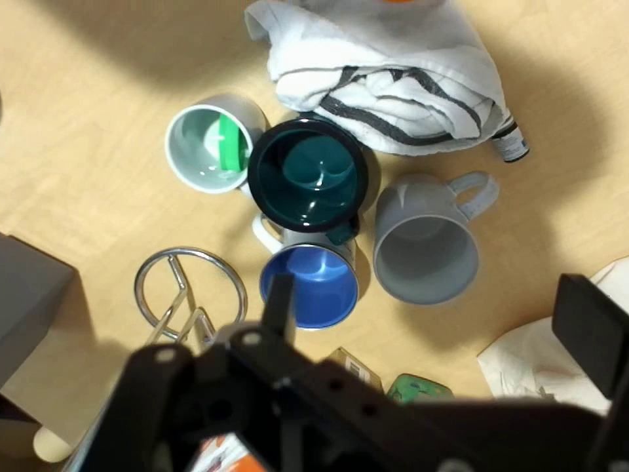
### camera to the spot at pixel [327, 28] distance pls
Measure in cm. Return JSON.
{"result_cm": 37.1}

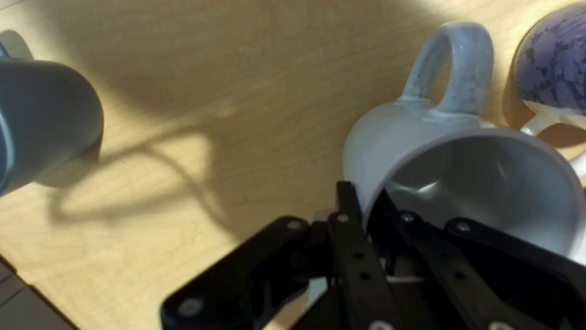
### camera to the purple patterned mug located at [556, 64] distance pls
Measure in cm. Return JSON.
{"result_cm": 18.9}

